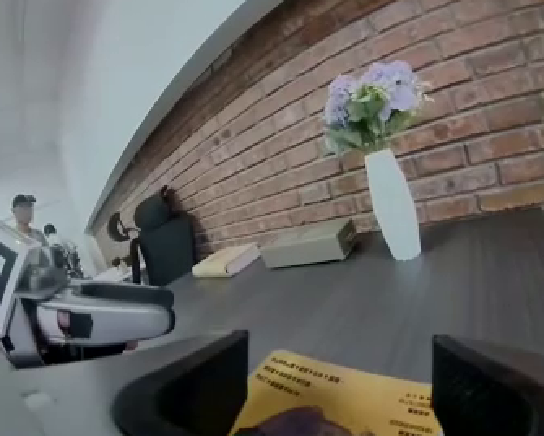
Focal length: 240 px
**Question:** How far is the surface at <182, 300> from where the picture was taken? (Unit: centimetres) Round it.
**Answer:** 74 cm

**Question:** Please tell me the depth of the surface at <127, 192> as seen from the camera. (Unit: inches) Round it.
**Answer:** 74 in

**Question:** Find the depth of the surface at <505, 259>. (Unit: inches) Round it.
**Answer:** 10 in

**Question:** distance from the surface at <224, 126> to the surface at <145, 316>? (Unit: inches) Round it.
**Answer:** 32 in

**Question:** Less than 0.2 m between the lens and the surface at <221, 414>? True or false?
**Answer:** true

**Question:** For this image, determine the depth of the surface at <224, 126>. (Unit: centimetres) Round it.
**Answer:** 88 cm

